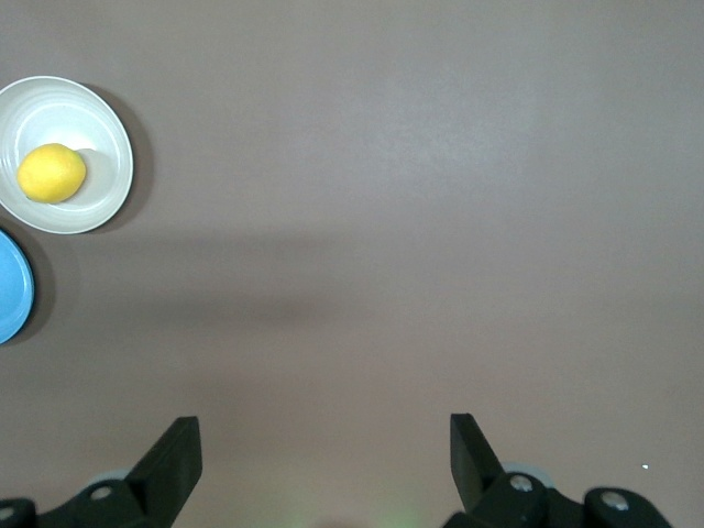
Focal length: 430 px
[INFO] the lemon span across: 0.080 m
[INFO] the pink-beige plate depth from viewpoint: 0.550 m
